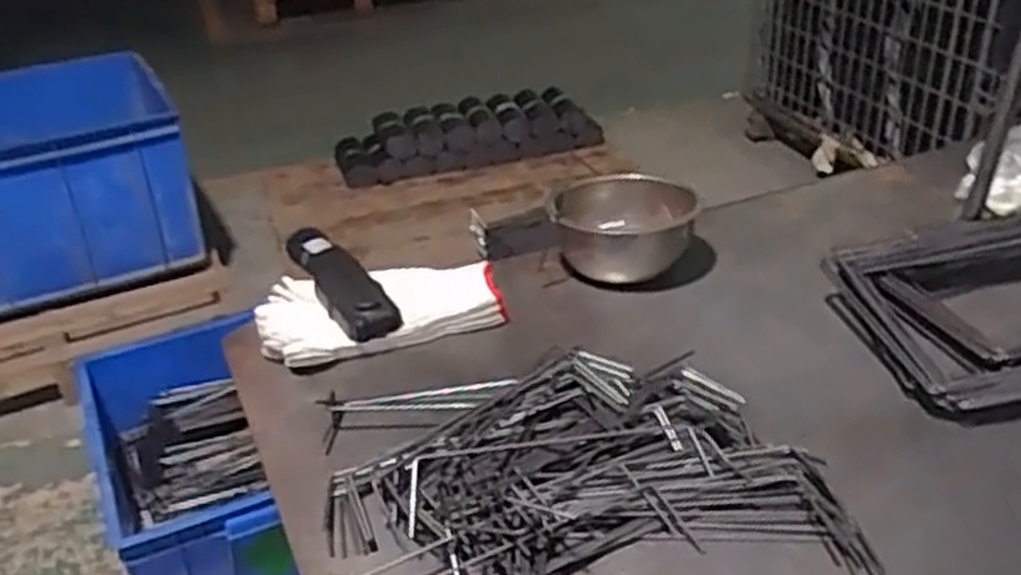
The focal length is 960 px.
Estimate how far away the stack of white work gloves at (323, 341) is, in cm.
89.1
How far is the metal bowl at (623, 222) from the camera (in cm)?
97.0
